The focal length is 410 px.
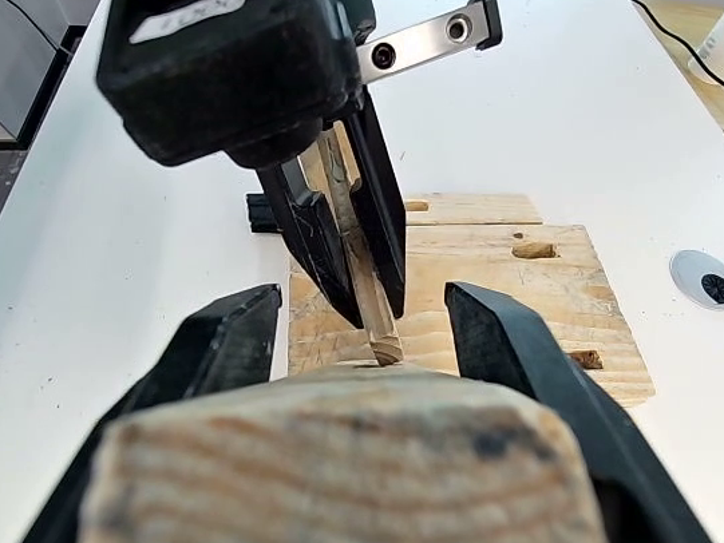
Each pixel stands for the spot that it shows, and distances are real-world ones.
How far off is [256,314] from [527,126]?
41.4 cm

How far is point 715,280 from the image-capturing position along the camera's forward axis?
33.4 centimetres

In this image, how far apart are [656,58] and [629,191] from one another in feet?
0.842

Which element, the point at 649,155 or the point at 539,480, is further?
the point at 649,155

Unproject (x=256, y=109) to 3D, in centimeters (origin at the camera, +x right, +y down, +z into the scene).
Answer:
(-2.1, -3.2, 8.0)

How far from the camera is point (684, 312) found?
1.034ft

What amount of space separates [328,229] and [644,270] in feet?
0.989

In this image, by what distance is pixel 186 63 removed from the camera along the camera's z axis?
74mm

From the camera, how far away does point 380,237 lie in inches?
5.82

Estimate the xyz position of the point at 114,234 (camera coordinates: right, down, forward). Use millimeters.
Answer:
(-191, -28, 311)

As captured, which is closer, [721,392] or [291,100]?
[291,100]

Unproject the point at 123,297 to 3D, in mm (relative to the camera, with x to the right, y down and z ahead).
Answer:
(-168, 19, 284)

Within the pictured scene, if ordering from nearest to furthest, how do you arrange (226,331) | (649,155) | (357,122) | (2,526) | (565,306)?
(226,331) < (357,122) < (2,526) < (565,306) < (649,155)

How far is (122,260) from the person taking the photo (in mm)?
300

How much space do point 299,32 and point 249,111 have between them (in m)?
0.017

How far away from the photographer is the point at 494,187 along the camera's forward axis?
368 mm

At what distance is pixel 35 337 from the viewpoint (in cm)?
26.5

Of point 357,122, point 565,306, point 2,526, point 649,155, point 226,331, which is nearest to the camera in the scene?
point 226,331

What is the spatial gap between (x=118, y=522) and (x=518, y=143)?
1.405 ft

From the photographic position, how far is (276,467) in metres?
0.051

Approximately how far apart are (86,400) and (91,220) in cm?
14.5

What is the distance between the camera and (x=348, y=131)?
0.141m

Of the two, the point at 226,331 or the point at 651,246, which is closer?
the point at 226,331
